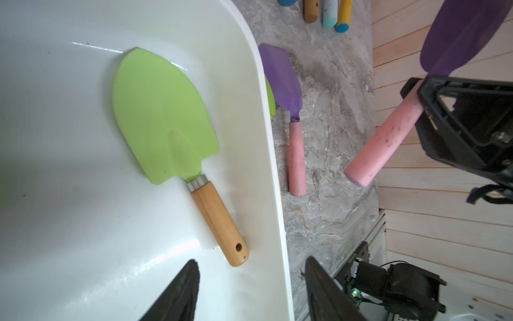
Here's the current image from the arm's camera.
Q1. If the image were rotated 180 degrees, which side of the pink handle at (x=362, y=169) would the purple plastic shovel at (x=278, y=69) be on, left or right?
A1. right

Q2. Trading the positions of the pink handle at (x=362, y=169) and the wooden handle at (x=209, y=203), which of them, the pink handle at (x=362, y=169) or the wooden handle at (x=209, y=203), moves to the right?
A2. the wooden handle

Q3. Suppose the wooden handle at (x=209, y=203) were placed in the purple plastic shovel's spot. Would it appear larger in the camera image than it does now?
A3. no

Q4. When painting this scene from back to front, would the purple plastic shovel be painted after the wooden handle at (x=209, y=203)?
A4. no

